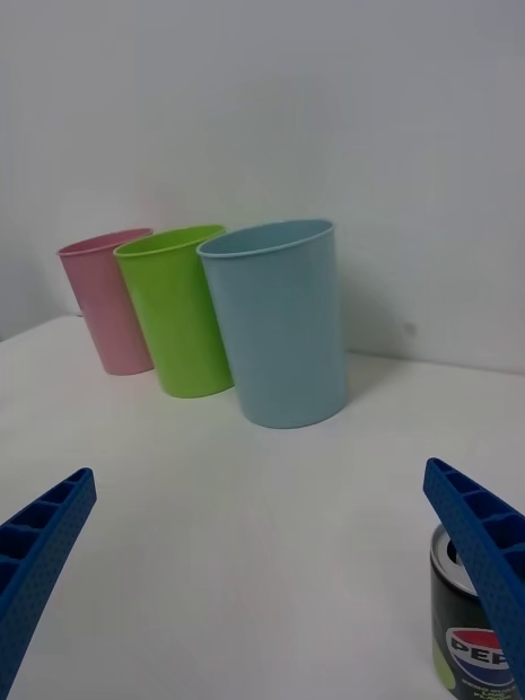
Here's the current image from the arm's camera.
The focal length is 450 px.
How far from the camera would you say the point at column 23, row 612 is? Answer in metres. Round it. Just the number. 0.09
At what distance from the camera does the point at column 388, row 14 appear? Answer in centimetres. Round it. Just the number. 48
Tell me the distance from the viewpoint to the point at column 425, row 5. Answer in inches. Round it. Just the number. 18
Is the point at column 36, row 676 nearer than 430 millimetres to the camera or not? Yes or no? Yes.
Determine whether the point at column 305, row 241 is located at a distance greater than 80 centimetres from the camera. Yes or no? No.
